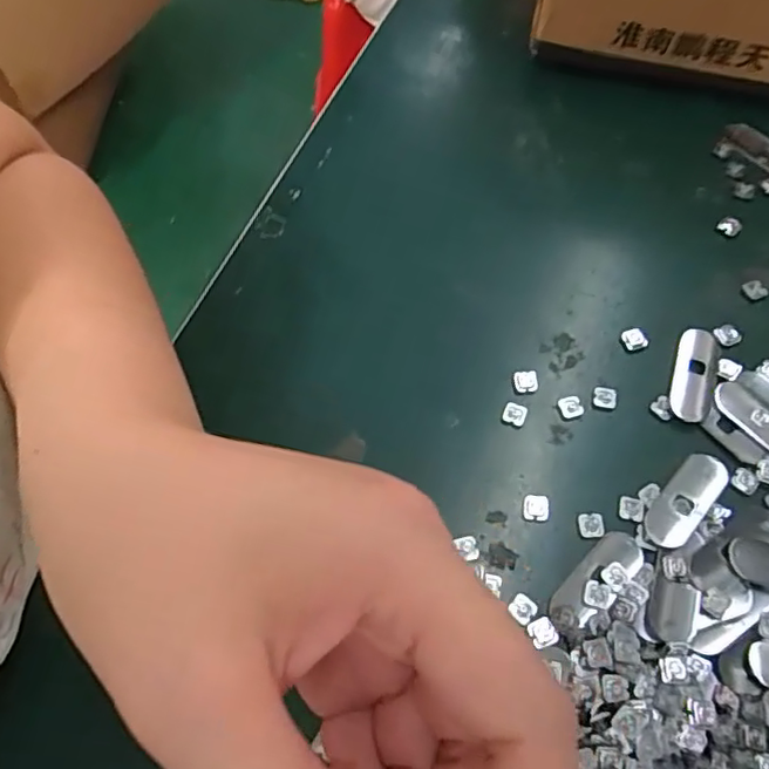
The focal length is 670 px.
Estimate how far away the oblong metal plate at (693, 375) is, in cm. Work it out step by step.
Endpoints: (702, 329), (685, 423)
Physical size ≈ 4.4 cm
Size in the image = √((702 - 685)² + (423 - 329)²) = 96 px
Depth = focal length · physical size / size in the image = 670 · 4.4 / 96 = 30.7 cm
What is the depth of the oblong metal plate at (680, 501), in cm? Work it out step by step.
Endpoints: (716, 458), (654, 545)
Physical size ≈ 4.6 cm
Size in the image = √((716 - 654)² + (545 - 458)²) = 107 px
Depth = focal length · physical size / size in the image = 670 · 4.6 / 107 = 28.8 cm
